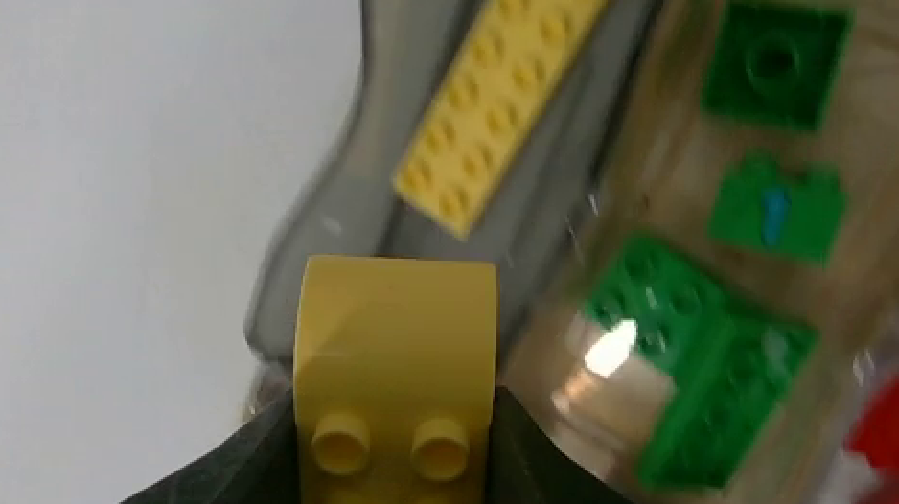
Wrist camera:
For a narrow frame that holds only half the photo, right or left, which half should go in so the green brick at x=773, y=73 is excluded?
left
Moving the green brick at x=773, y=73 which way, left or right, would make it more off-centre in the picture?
right
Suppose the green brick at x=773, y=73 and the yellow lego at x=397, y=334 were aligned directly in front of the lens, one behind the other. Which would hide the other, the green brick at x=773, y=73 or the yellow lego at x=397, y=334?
the yellow lego
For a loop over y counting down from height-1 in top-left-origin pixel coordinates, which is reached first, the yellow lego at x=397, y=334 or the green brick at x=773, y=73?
the yellow lego
